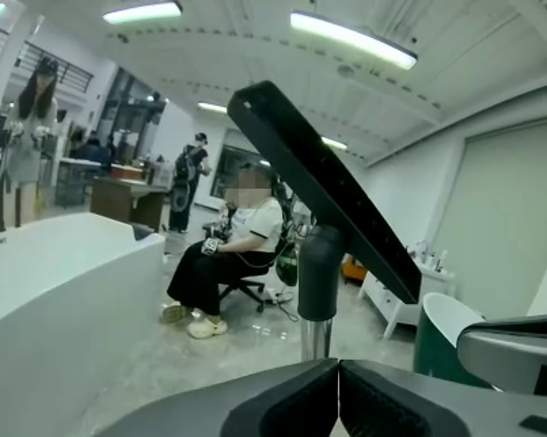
Need depth of the point at 242,295 from the camera. approximately 1.91m
Need depth of the seated person at 232,259 from the camera. approximately 1.42m
Need depth of the point at 356,337 from the camera. approximately 1.51m
Need depth of the point at 304,291 from the camera. approximately 0.17m
